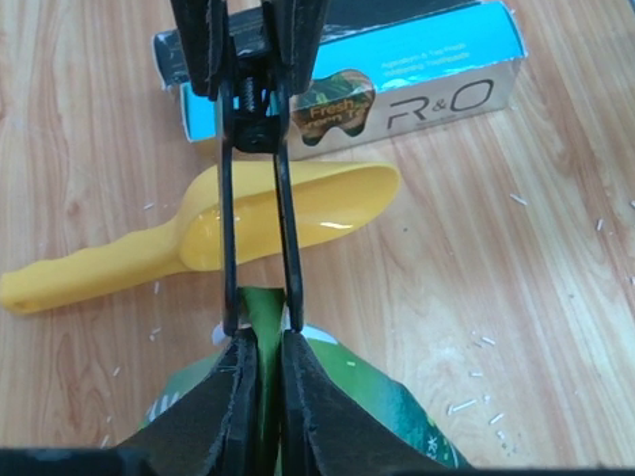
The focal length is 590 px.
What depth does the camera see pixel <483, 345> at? 31.5 cm
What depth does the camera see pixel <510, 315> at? 32.1 cm
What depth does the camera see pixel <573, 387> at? 30.4 cm
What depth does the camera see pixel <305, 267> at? 33.7 cm
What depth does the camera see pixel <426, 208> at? 34.8 cm
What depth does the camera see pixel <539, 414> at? 30.0 cm
